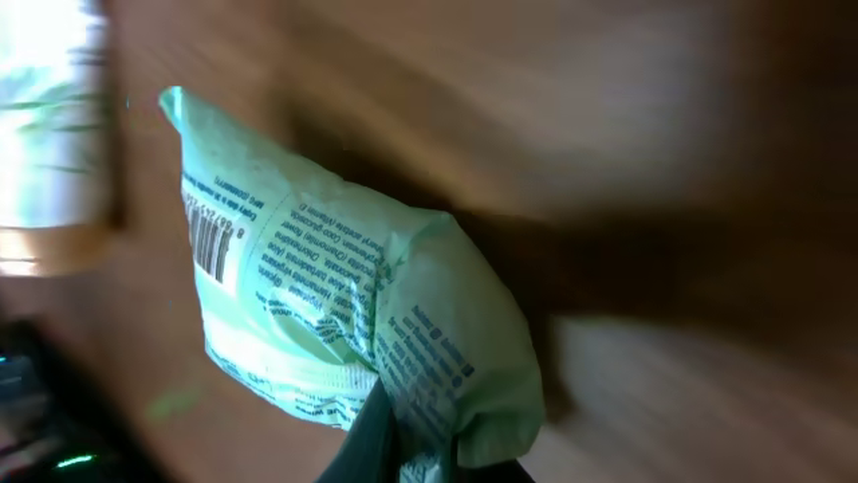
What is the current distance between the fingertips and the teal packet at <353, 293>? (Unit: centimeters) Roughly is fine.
About 3 cm.

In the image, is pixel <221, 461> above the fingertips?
No.

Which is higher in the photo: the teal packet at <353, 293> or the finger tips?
The teal packet at <353, 293>.

